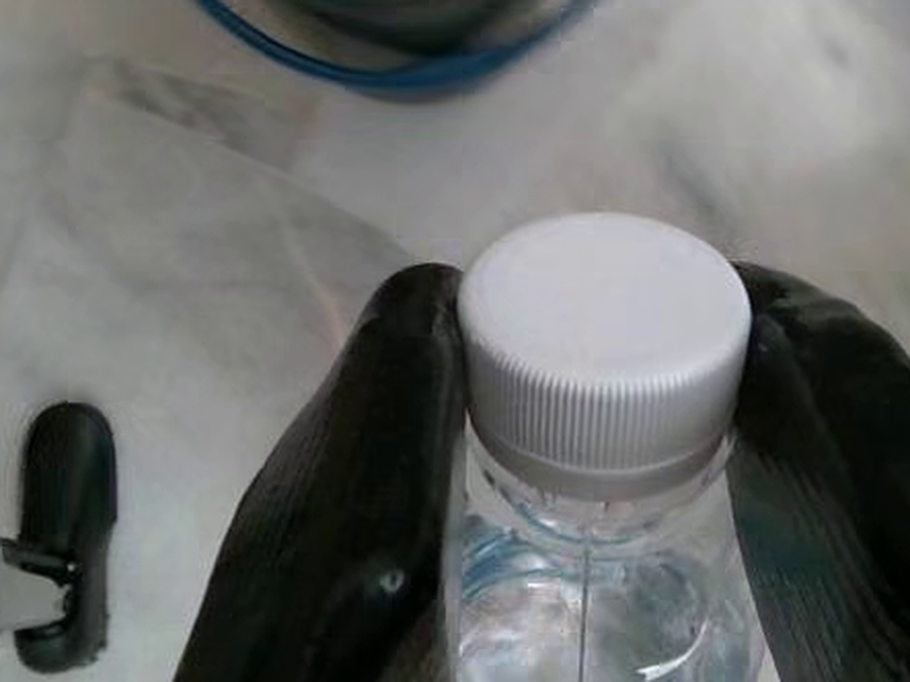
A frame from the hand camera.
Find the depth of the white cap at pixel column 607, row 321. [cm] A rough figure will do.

Approximately 8 cm.

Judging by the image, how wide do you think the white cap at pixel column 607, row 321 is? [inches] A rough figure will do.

1 in wide.

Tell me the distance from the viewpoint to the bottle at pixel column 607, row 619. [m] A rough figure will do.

Close to 0.11 m.

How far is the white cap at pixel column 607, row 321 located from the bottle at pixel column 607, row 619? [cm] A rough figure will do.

Around 5 cm.

